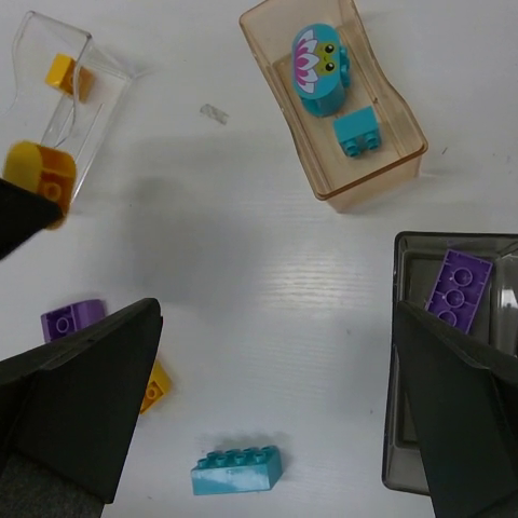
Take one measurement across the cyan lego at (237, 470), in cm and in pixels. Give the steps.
Real size ≈ 7.0 cm
Edge pixels: (191, 475), (282, 466)
Size in the image = √((282 − 191)² + (475 − 466)²) = 91 px
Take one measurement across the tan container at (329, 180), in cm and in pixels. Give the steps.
Real size ≈ 8.9 cm
Edge pixels: (284, 115), (381, 70)
Size in the image = √((381 − 284)² + (115 − 70)²) = 107 px
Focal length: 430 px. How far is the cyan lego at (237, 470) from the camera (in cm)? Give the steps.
Distance from the camera = focal length × real size ÷ size in the image = 430 × 7.0 ÷ 91 = 33.1 cm
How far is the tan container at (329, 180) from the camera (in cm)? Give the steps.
Distance from the camera = focal length × real size ÷ size in the image = 430 × 8.9 ÷ 107 = 35.8 cm
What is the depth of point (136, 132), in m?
0.41
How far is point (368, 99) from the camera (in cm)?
35.1
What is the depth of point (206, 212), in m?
0.38
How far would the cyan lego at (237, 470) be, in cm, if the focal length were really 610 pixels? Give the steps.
Distance from the camera = focal length × real size ÷ size in the image = 610 × 7.0 ÷ 91 = 46.9 cm
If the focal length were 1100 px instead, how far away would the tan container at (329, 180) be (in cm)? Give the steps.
Distance from the camera = focal length × real size ÷ size in the image = 1100 × 8.9 ÷ 107 = 91.5 cm
